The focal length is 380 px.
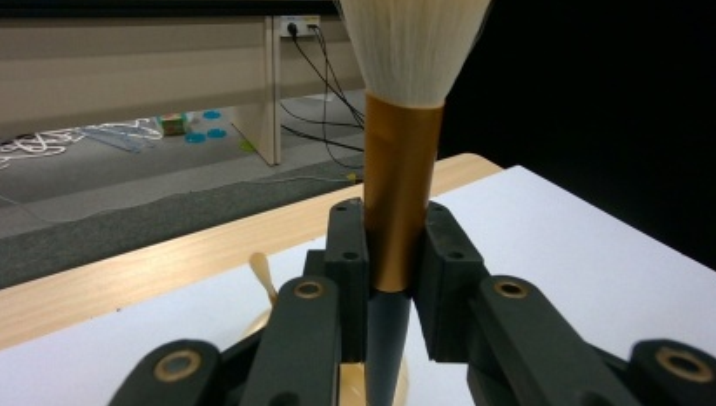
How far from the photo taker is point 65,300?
0.360 metres

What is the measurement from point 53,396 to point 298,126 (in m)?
2.022

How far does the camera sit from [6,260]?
3.945 feet

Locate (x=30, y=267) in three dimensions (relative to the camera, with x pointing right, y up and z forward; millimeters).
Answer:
(-1045, -206, 1188)

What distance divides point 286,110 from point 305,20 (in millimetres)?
888

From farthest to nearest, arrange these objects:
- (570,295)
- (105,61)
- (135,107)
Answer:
(135,107)
(105,61)
(570,295)

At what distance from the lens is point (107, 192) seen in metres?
1.537

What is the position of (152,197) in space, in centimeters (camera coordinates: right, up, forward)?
(-84.5, 2.1, 154.1)

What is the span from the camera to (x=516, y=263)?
43.6 cm

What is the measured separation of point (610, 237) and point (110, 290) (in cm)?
59.2

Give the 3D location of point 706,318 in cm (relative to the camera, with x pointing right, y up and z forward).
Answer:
(36.4, -12.0, 39.5)

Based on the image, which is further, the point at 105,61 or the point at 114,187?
the point at 114,187

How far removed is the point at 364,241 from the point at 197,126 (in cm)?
225.1

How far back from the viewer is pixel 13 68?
112.2 centimetres

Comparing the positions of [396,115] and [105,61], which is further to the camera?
[105,61]

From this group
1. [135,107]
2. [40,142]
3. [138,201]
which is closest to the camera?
[135,107]

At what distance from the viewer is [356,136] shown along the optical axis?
2.160 m

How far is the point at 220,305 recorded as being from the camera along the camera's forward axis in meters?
0.347

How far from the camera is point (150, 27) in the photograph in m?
1.257

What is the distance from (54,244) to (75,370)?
1.291 meters

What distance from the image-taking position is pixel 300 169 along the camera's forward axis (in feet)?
5.995

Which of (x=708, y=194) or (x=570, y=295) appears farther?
(x=708, y=194)

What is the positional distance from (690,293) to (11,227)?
1.839 m
